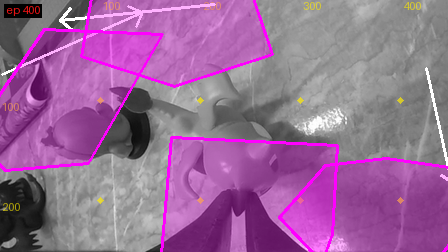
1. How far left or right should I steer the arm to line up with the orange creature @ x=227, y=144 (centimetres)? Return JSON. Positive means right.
{"right_cm": -0.5}
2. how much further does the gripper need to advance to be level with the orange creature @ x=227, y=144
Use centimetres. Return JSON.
{"value_cm": 1.8}
